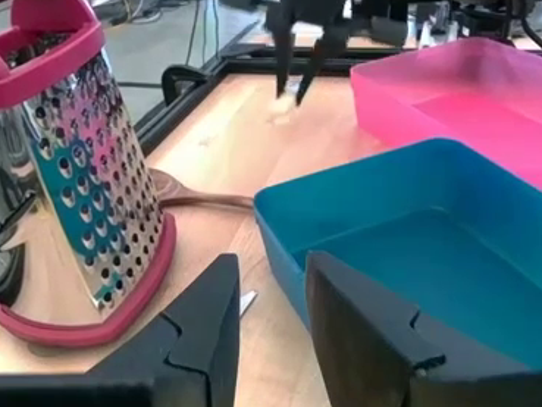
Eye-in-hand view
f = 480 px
State how much farther from the camera the spot at (213, 197) is than the spot at (221, 373). Tell me briefly.
0.398 meters farther.

the depth at the spot at (41, 268)? Tell me briefly.
Close to 0.306 meters.

Which is at a greater distance from the camera, the spot at (276, 166) or the spot at (495, 257)? Tell me briefly.
the spot at (276, 166)

Work out how far the spot at (401, 334) is from the spot at (41, 268). Tell me briefly.
Around 0.293 meters.

